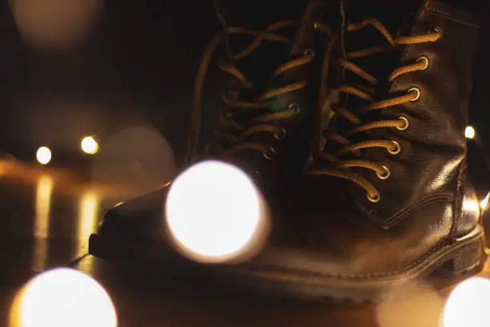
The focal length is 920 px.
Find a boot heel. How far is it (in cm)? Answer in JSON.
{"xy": [462, 260], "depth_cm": 88.0}
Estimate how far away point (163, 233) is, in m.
0.795
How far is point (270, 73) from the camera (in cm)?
92.4
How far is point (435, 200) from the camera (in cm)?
85.7
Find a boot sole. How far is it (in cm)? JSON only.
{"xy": [365, 286], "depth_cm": 78.0}
